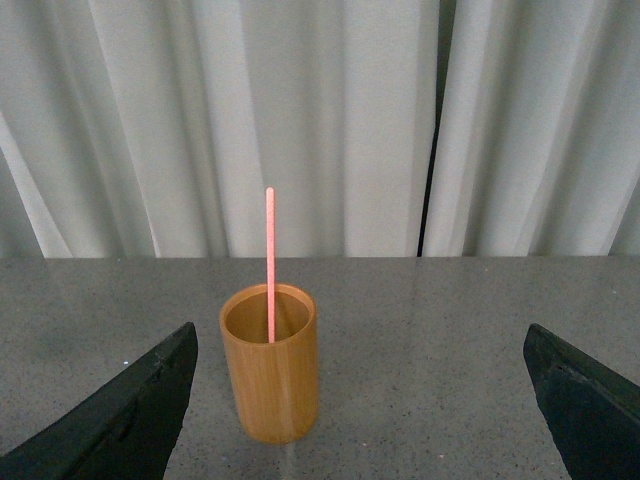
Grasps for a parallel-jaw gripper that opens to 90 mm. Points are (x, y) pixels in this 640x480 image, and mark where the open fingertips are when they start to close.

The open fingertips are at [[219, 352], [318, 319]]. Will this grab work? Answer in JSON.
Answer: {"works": true}

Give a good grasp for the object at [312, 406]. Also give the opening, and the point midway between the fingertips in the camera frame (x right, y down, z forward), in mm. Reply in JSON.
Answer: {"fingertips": [[218, 350], [318, 319]], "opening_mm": 90, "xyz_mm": [-43, 77, 344]}

